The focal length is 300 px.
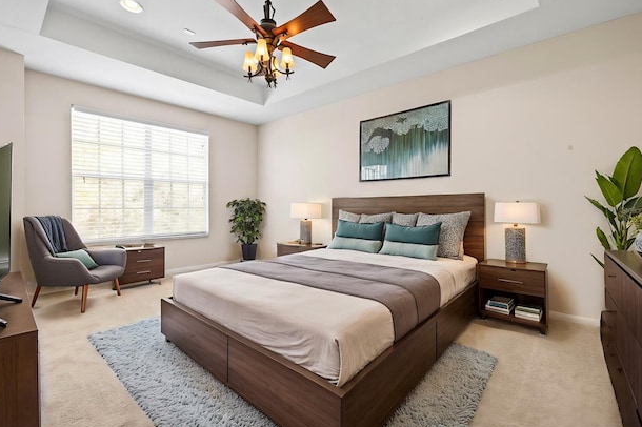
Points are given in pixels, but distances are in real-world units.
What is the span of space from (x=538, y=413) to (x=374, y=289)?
112cm

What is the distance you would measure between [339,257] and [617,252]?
2.21 meters

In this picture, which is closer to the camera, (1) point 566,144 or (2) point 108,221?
(1) point 566,144

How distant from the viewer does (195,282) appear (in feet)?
7.68

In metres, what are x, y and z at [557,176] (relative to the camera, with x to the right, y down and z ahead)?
(2.36, -0.37, 3.00)

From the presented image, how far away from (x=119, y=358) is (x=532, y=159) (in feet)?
13.7

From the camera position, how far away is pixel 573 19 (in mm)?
2727

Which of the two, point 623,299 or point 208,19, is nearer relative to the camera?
point 623,299

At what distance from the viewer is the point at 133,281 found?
163 inches

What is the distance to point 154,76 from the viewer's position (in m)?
3.85

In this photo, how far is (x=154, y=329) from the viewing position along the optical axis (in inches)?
111

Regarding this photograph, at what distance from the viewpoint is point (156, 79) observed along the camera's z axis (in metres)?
3.95

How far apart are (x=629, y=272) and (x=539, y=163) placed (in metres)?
2.07

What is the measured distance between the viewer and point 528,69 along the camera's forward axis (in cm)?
316

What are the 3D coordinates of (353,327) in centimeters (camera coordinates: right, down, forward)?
(16, 56, 149)

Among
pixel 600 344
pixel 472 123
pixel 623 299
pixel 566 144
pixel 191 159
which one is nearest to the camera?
pixel 623 299

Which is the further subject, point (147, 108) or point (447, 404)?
point (147, 108)

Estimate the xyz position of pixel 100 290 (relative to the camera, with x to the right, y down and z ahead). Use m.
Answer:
(-2.99, 1.05, 4.11)

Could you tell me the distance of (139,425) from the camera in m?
1.63

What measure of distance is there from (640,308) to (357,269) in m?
1.74

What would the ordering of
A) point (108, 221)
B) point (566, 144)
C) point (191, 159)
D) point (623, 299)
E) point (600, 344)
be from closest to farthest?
point (623, 299) < point (600, 344) < point (566, 144) < point (108, 221) < point (191, 159)

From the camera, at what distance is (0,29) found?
2.89 meters

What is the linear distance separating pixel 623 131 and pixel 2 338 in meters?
4.47
